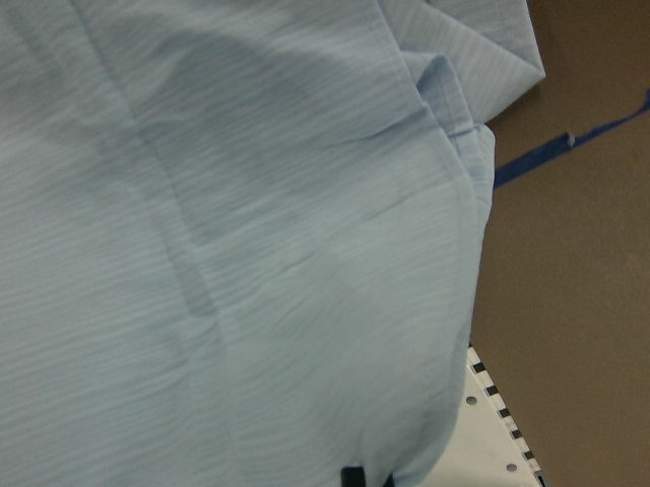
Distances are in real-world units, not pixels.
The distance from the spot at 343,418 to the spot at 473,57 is 0.20 m.
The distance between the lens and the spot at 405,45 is 0.24 m.
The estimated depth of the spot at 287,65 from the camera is 0.25 m.
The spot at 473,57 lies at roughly 0.25 m from the camera.
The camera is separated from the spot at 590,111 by 0.25 m.
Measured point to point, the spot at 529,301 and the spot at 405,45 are 0.17 m apart.
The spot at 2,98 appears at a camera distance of 0.28 m.
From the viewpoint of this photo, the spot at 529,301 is 0.29 m away.
